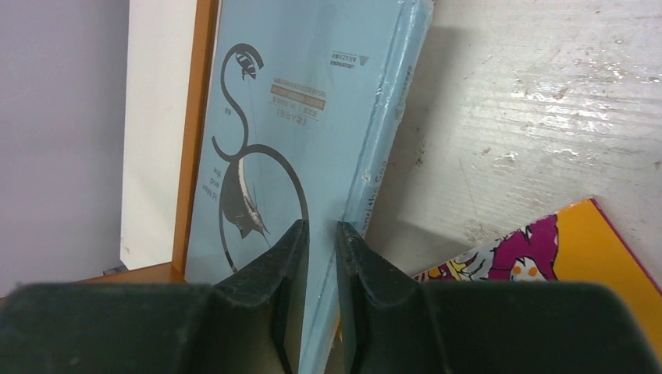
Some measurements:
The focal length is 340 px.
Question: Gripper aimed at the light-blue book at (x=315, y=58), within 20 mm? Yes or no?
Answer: No.

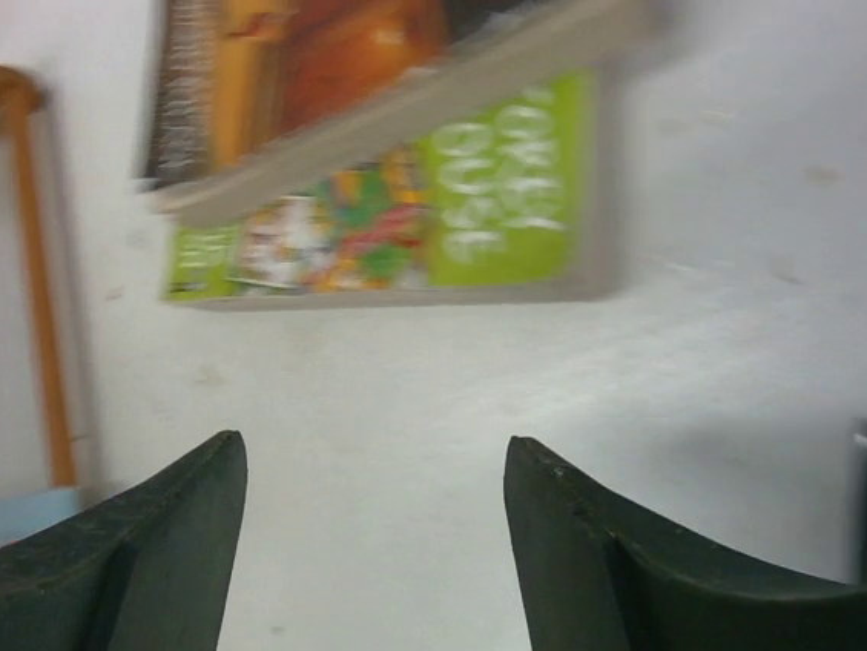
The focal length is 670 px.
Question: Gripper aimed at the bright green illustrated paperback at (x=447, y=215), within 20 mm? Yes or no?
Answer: No.

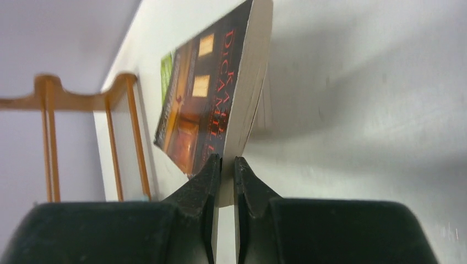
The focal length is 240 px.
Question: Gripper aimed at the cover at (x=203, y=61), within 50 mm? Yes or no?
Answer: Yes.

